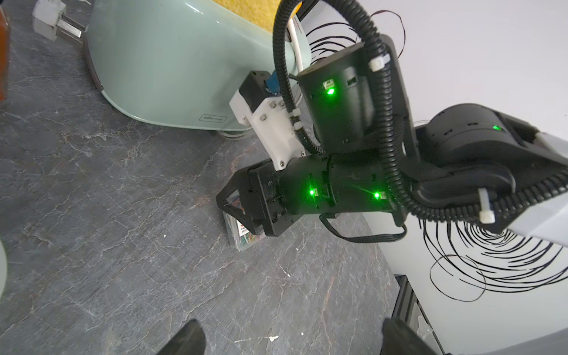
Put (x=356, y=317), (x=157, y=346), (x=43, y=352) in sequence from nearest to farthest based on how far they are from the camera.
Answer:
(x=43, y=352), (x=157, y=346), (x=356, y=317)

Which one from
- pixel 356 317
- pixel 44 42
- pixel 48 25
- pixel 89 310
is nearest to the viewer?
pixel 89 310

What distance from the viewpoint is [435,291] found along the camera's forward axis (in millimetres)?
626

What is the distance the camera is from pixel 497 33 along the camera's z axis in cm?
48.3

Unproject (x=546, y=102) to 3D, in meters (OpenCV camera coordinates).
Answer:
(0.500, -0.133, 0.459)

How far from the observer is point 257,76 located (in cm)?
25.4

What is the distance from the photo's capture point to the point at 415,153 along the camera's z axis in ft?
0.559

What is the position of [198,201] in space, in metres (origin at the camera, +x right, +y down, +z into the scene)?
(-0.110, 0.029, 0.323)

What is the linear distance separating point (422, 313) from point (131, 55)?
796mm

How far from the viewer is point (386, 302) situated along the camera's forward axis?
21.14 inches

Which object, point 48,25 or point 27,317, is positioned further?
point 48,25

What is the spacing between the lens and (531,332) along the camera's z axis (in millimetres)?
529

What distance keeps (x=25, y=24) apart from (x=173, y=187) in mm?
207

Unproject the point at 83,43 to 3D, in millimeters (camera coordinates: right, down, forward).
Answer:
(-213, -133, 279)

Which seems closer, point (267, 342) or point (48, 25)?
point (48, 25)

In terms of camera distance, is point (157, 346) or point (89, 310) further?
point (157, 346)

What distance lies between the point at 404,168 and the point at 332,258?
0.334 meters

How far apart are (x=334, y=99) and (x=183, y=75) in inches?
6.74

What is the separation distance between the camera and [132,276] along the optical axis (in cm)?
23.9

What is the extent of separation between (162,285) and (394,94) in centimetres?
26.6

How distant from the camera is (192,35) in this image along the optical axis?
23.0cm

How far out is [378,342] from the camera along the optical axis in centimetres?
45.9

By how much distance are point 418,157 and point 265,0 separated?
0.201 meters
